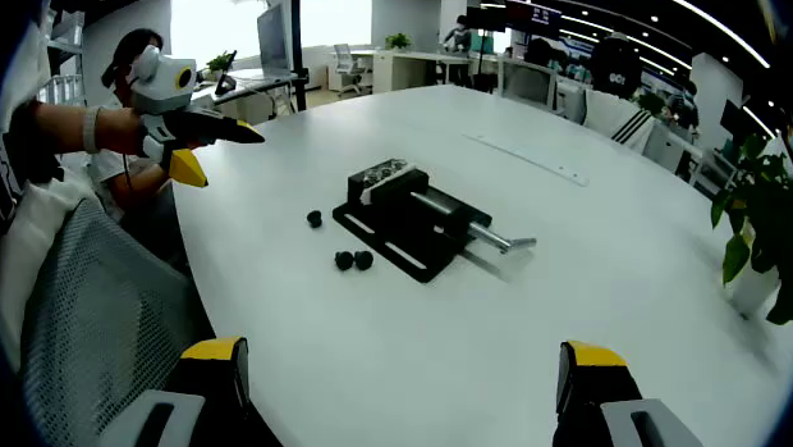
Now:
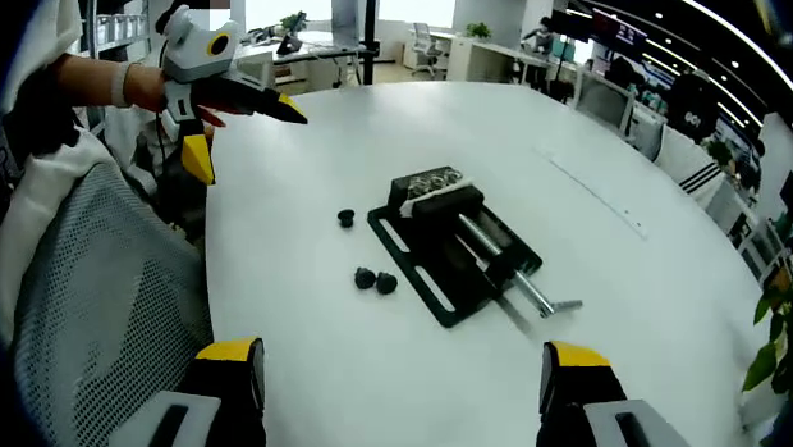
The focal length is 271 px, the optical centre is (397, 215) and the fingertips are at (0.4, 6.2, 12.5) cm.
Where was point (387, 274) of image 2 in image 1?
[363, 252]
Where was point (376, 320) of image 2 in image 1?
[362, 291]
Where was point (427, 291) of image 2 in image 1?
[400, 258]
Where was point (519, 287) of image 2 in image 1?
[477, 236]
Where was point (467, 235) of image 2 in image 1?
[421, 206]
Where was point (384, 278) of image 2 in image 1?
[361, 256]
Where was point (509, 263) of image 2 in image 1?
[462, 218]
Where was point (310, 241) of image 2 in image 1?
[286, 243]
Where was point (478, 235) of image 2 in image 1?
[430, 203]
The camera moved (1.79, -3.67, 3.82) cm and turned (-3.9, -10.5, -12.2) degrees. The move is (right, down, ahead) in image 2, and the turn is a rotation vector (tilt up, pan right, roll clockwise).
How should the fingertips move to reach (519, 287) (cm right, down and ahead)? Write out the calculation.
Same point in image 1: (477, 236)
Lens distortion: too large to triangulate
Estimated depth ≈ 20.3 cm
Right of the camera ≈ 10.1 cm
Down from the camera ≈ 6.0 cm
From the fingertips = (right, down, depth) - fingertips = (10.1, 6.0, 20.3) - (0.4, 6.2, 12.5) = (9.7, -0.2, 7.8) cm
If I closed now, would that point be between the fingertips? no
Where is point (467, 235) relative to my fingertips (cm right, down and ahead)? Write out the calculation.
Same point in image 1: (421, 206)
Lens distortion: small
Corrected for the turn = (421, 206) rotated by (3.9, 10.5, 12.2) degrees = (476, 198)
Disparity in y = 198 - 235 = -37 px
Pixels from centre = 198 - 215 = -17 px
Depth = (focal length · move down - pixels from centre · move ahead) / disparity = (271 · (-3.67) - (-17) · 3.82) / (-37) = (-994.57 - (-64.94)) / (-37) = -929.63 / (-37) = 25.1 cm
Right of the camera = (x - centre x) · depth / focal length = (467 - 397) · 25.1 / 271 = 6.5 cm
Down from the camera = (y - centre y) · depth / focal length = (235 - 215) · 25.1 / 271 = 1.9 cm
From the fingertips = (right, down, depth) - fingertips = (6.5, 1.9, 25.1) - (0.4, 6.2, 12.5) = (6.1, -4.3, 12.6) cm
If I closed now, would that point be between the fingertips? no
